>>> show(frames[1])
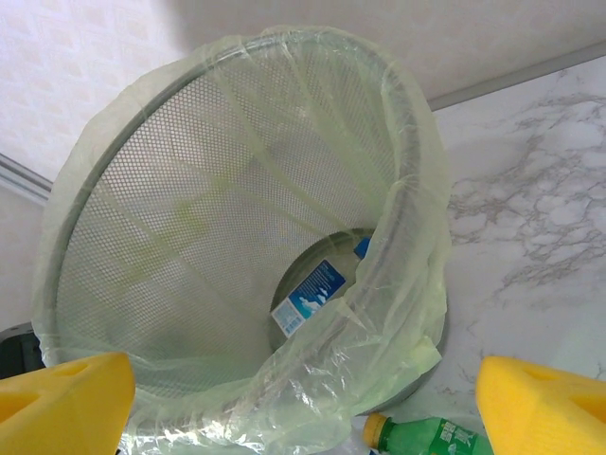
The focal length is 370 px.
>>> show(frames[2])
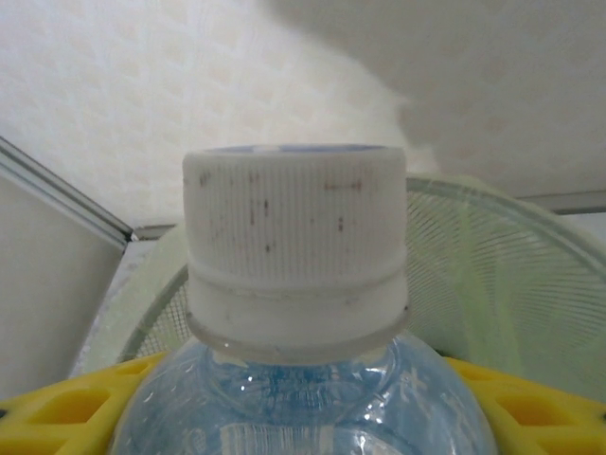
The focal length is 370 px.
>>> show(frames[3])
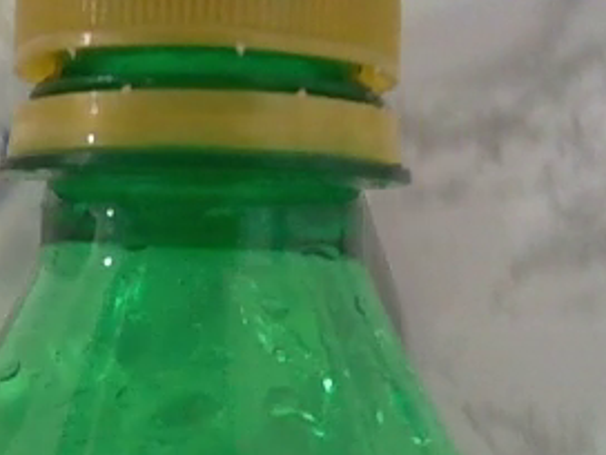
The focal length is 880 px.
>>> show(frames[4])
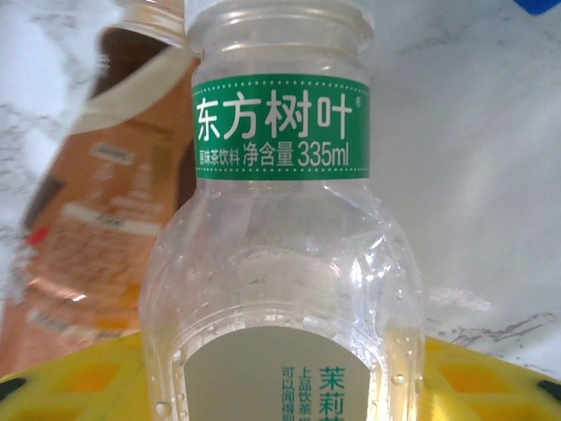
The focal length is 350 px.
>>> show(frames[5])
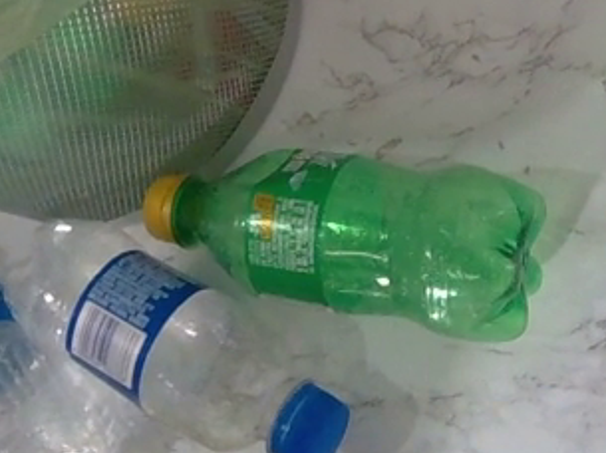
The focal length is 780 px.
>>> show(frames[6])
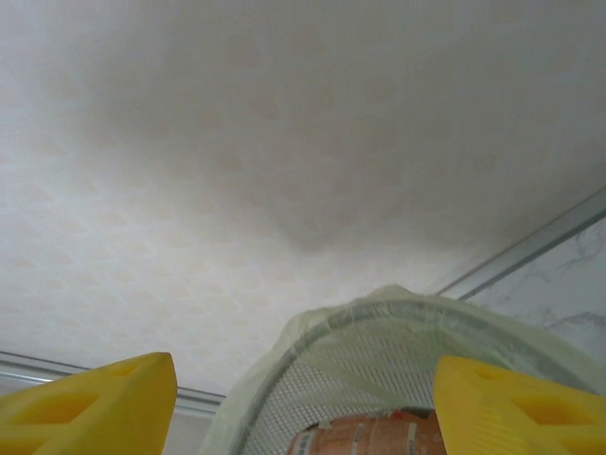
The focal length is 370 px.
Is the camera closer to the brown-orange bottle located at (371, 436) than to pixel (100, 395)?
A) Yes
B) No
B) No

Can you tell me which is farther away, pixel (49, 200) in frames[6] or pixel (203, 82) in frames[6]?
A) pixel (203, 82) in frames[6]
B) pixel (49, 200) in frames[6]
B) pixel (49, 200) in frames[6]

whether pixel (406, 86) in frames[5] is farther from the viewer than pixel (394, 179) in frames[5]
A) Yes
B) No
A) Yes

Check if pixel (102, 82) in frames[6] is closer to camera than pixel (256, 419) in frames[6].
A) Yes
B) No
B) No

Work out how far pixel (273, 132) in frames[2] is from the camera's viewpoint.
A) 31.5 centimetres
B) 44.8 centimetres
B) 44.8 centimetres

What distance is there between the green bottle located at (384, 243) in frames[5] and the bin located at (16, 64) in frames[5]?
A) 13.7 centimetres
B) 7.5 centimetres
A) 13.7 centimetres

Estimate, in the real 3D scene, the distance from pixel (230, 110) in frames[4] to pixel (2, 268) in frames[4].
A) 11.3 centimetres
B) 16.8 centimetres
B) 16.8 centimetres

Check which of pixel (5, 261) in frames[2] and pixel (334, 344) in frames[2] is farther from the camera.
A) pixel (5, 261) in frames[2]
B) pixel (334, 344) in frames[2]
A) pixel (5, 261) in frames[2]

